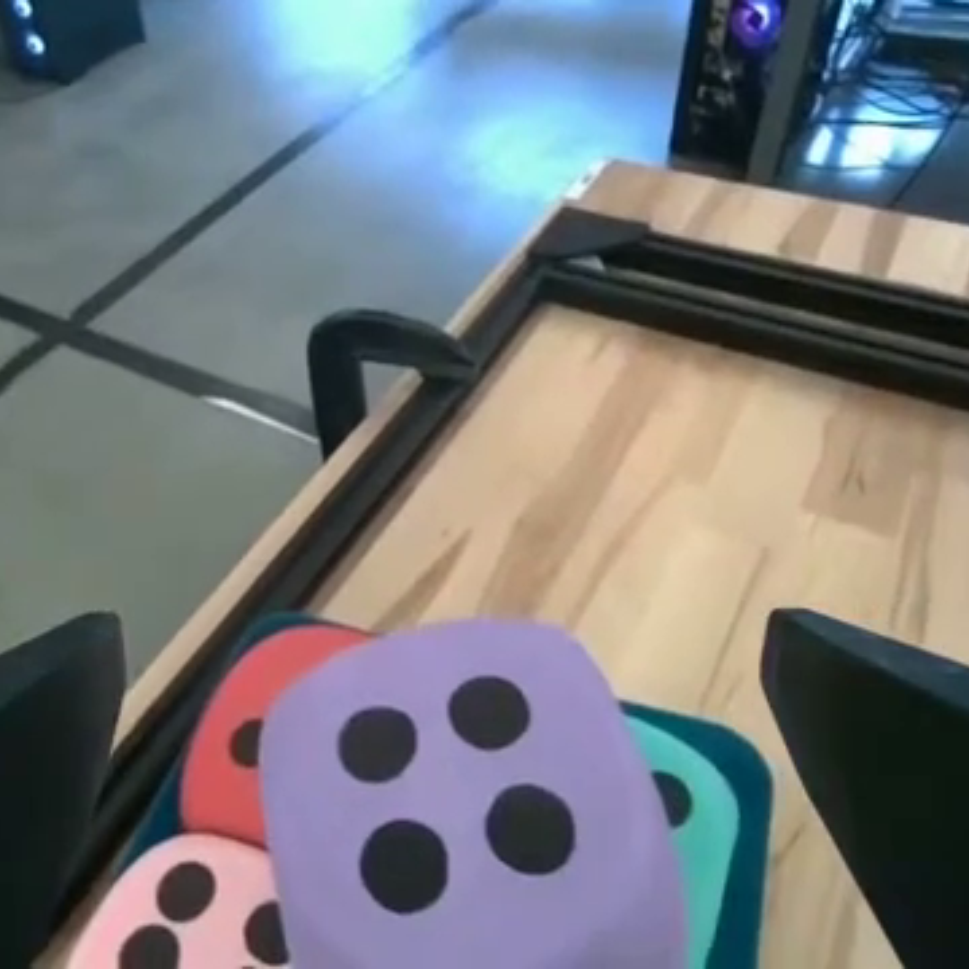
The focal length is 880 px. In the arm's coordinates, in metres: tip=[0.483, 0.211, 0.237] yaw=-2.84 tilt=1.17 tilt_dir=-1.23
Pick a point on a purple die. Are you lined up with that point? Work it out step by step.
Purple die: at (464, 808)
Spot straight below the gripper: (478, 898)
Offset right in the picture ≈ -0.001 m
Offset up in the picture ≈ 0.017 m
Picture right, in the arm's axes = (cos(yaw), sin(yaw)) = (cos(-2.84), sin(-2.84)) = (-0.955, -0.297)
Picture up, in the arm's axes = (-sin(yaw), cos(yaw)) = (0.297, -0.955)
Move = offset right × picture right + offset up × picture up = -0.001 × (-0.955, -0.297) + 0.017 × (0.297, -0.955) = (0.006, -0.016) m
Goal = tip + move = (0.483, 0.211) + (0.006, -0.016) = (0.489, 0.195) m
Distance to move = √(0.006² + (-0.016)²) = 0.017 m
Lined up (within 0.02 m)? 0.017 < 0.02, so yes
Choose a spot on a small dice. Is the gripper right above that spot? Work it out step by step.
Small dice: at (219, 771)
Spot straight below the gripper: (478, 898)
Offset right in the picture ≈ -0.076 m
Offset up in the picture ≈ 0.072 m
Picture right, in the arm's axes = (cos(yaw), sin(yaw)) = (cos(-2.84), sin(-2.84)) = (-0.955, -0.297)
Picture up, in the arm's axes = (-sin(yaw), cos(yaw)) = (0.297, -0.955)
Move = offset right × picture right + offset up × picture up = -0.076 × (-0.955, -0.297) + 0.072 × (0.297, -0.955) = (0.094, -0.046) m
Goal = tip + move = (0.483, 0.211) + (0.094, -0.046) = (0.577, 0.165) m
Distance to move = √(0.094² + (-0.046)²) = 0.105 m
Lined up (within 0.02 m)? 0.105 ≥ 0.02, so no
